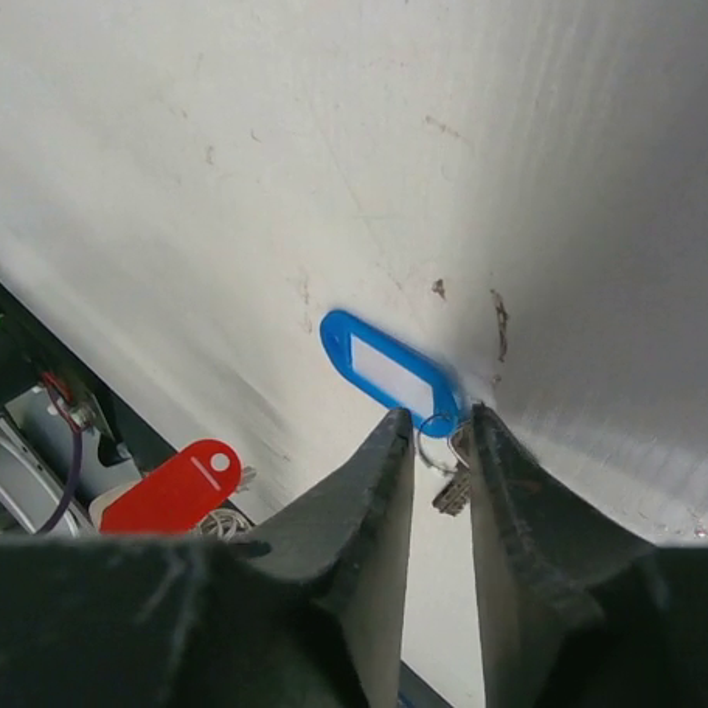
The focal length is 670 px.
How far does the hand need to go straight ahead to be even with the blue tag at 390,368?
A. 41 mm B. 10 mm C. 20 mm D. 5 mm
C

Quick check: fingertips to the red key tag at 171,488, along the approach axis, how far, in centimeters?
1.9 cm.

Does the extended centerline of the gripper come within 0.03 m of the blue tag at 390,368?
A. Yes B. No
A

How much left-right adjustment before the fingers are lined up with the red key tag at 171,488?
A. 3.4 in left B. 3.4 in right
A

